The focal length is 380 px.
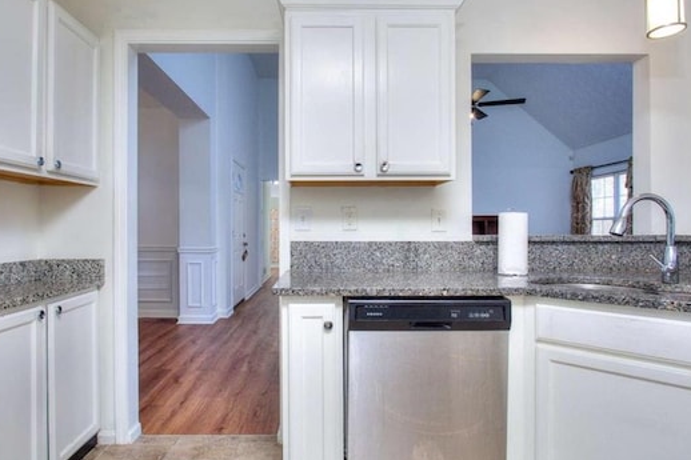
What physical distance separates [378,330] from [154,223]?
4.08m

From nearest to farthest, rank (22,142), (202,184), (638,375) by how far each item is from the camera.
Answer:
(638,375) → (22,142) → (202,184)

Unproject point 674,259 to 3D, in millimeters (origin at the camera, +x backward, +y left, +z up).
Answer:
(-1564, -1349, -120)

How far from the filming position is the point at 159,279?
178 inches

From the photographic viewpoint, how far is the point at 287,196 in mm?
2010

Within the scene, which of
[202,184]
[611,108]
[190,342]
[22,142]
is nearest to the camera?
[22,142]

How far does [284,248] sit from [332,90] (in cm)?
83

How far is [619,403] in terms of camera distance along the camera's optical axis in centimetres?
129

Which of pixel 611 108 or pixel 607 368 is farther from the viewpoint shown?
pixel 611 108

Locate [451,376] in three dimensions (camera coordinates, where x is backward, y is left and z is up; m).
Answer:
(-1.41, -0.39, -0.54)

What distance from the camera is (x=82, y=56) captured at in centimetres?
182

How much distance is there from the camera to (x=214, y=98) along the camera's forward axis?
447 centimetres

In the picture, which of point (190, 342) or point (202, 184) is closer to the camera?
point (190, 342)

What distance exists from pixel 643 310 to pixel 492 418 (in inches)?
25.1

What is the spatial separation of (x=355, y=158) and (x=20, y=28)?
1.41 metres

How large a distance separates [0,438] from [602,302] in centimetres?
215

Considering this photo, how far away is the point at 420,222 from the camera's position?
203 cm

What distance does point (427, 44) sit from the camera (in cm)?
170

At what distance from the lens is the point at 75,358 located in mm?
1744

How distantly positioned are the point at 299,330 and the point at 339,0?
1.42 metres

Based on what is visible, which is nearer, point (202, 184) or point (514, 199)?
point (202, 184)

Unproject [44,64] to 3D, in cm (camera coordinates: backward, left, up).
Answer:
(-159, 126, 69)

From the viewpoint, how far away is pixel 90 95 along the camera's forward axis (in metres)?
1.88
